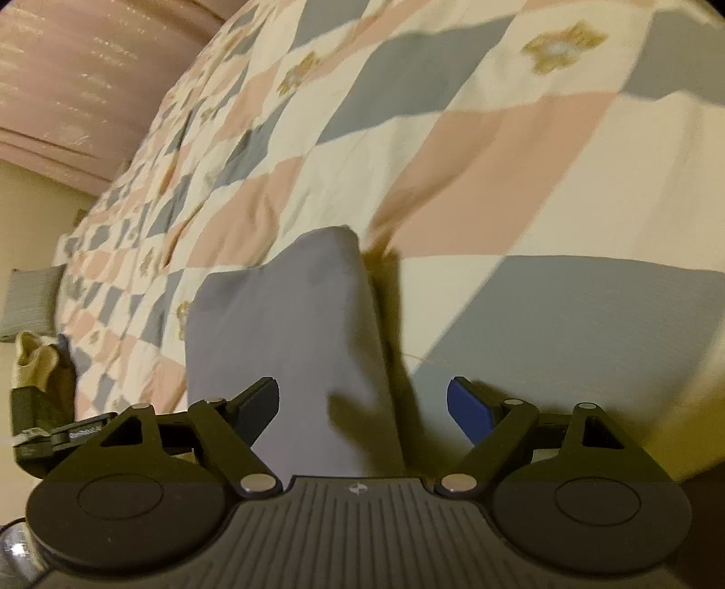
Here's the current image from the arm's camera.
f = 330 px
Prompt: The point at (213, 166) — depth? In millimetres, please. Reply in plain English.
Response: Relative to the camera, the point at (213, 166) sits at a depth of 471 mm.

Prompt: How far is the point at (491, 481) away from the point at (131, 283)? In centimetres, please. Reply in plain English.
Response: The point at (491, 481) and the point at (131, 283) sit about 83.1 cm from each other.

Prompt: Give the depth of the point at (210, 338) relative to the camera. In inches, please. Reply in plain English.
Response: The point at (210, 338) has a depth from the camera of 11.1 in.

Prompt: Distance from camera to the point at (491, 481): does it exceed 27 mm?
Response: yes

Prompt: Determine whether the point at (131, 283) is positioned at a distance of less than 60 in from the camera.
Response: yes

